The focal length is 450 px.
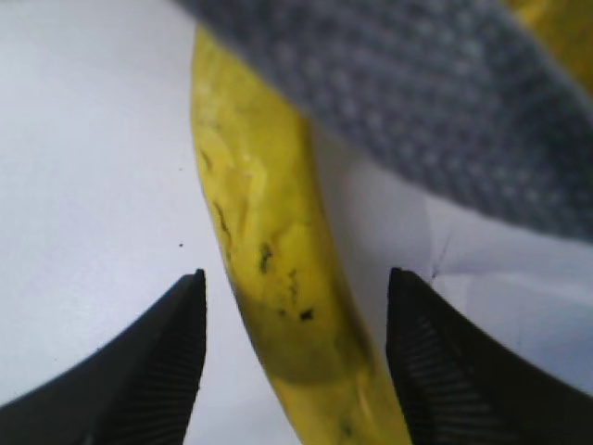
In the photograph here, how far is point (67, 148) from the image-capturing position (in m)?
0.164

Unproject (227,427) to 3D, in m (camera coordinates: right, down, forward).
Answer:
(-0.027, 0.085, 0.174)

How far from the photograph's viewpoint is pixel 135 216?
0.165 m

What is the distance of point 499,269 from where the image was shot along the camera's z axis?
15.3cm

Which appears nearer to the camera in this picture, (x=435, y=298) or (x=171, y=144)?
(x=435, y=298)

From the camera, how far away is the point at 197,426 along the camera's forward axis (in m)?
0.176

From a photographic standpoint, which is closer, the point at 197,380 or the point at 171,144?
the point at 197,380

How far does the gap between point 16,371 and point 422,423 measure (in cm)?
16.3

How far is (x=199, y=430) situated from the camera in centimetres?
17.6

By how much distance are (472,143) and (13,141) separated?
157 millimetres

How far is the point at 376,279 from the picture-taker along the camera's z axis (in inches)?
6.21

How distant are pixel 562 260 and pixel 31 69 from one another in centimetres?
19.2

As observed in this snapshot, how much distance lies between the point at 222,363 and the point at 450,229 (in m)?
0.096

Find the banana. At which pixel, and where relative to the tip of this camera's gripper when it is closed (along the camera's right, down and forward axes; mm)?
(278,279), offset (-4, -7, -10)

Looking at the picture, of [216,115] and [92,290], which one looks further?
[92,290]

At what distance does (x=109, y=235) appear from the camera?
0.167 meters

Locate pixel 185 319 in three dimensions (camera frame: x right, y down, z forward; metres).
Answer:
(-0.025, 0.025, 0.099)

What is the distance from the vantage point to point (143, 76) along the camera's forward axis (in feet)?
0.514
